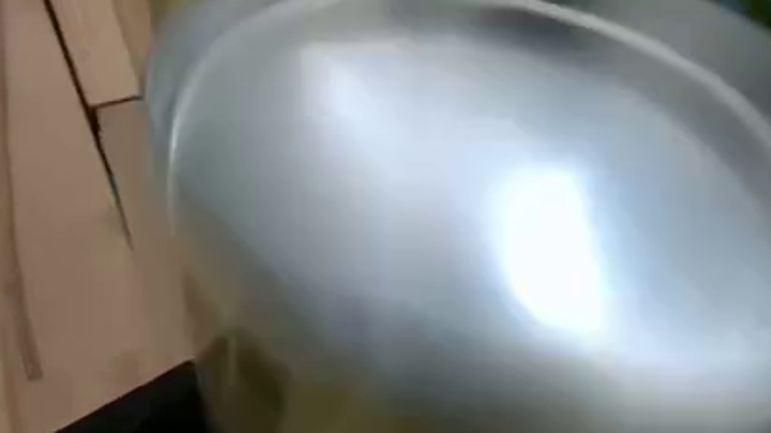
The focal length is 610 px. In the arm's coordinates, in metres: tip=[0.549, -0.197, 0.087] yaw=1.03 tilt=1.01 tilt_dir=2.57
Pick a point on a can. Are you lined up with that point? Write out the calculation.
Can: pixel (513, 274)
Spot straight below the gripper: (414, 379)
Gap right in the image ≈ 0.009 m
Gap up in the image ≈ -0.003 m
Image right, in the arm's axes = (cos(yaw), sin(yaw)) = (cos(1.03), sin(1.03)) = (0.515, 0.857)
Image up, in the arm's axes = (-sin(yaw), cos(yaw)) = (-0.857, 0.515)
Move = gap right · image right + gap up · image up = 0.009 · (0.515, 0.857) + (-0.003) · (-0.857, 0.515) = (0.007, 0.006) m
New position = tip + move = (0.549, -0.197) + (0.007, 0.006) = (0.556, -0.191) m
Distance to move = √(0.007² + 0.006²) = 0.009 m
Lined up (within 0.02 m)? 0.009 < 0.02, so yes
